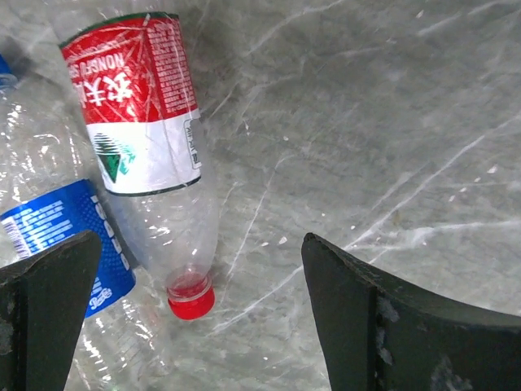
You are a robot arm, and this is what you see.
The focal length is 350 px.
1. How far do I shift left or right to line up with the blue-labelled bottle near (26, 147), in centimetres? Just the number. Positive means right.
-12.3
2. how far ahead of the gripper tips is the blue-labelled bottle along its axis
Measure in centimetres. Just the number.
9.6
